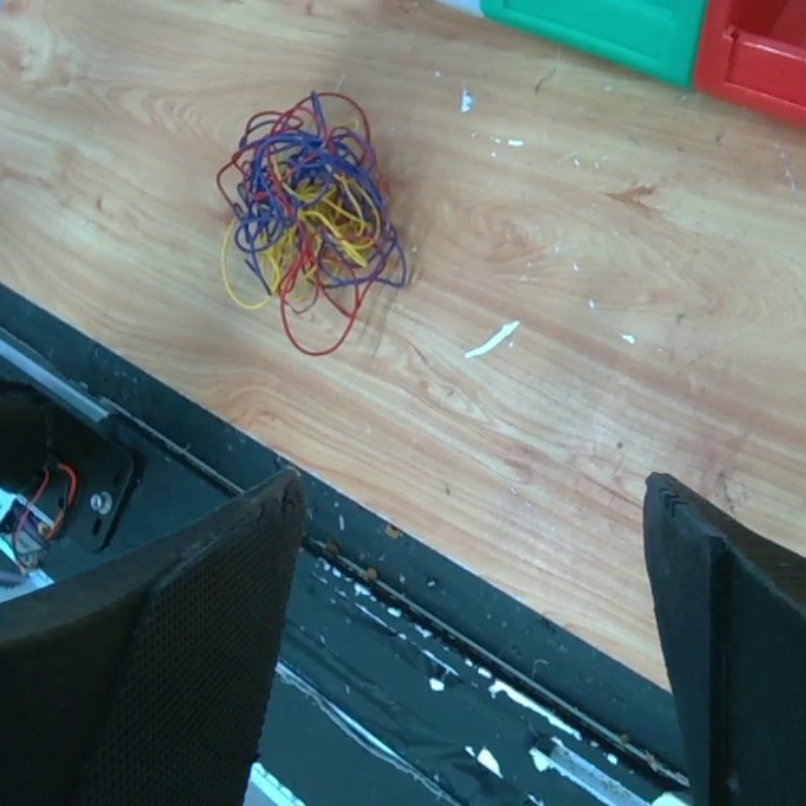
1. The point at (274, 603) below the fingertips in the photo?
Yes.
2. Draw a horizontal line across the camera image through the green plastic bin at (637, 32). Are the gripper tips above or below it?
The gripper tips appear below the green plastic bin at (637, 32) in the camera image.
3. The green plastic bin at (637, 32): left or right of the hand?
The answer is right.
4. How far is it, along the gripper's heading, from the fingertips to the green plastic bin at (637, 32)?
24.9 cm along the approach axis.
